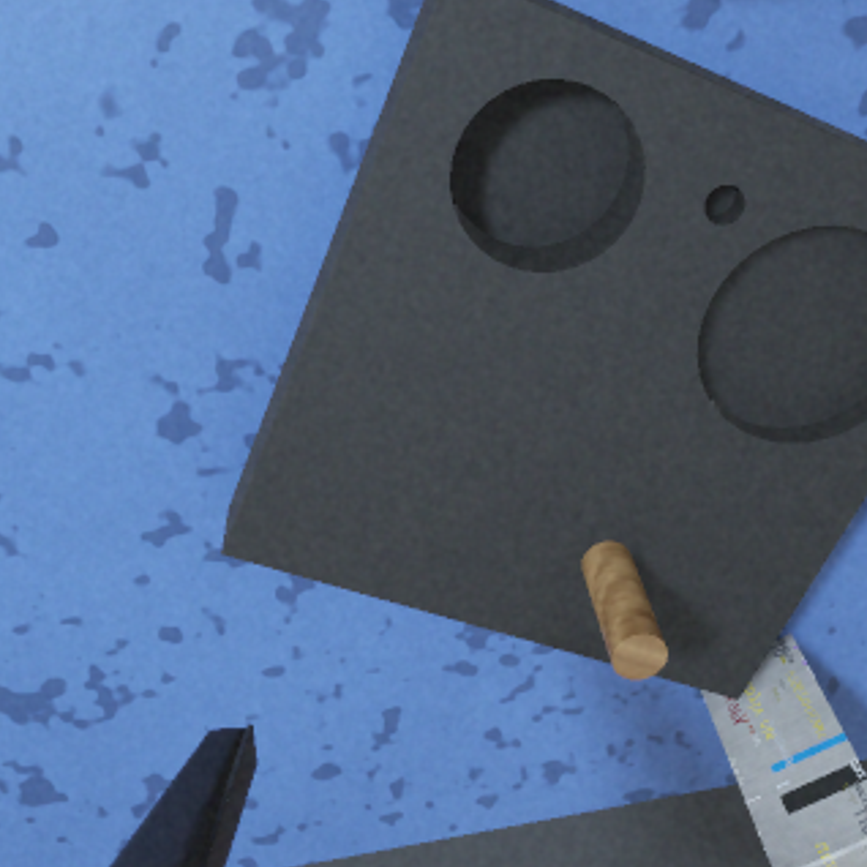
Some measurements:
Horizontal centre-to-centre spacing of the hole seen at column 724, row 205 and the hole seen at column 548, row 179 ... 1.5 in
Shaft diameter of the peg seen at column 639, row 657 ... 0.5 in
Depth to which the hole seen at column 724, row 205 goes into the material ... 0.3 in
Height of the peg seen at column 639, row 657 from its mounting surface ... 1.4 in
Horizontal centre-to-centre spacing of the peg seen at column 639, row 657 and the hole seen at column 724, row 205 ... 3.5 in
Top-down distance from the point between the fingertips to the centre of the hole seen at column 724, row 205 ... 2.2 in
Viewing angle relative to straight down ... 28 degrees
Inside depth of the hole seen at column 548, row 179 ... 0.6 in
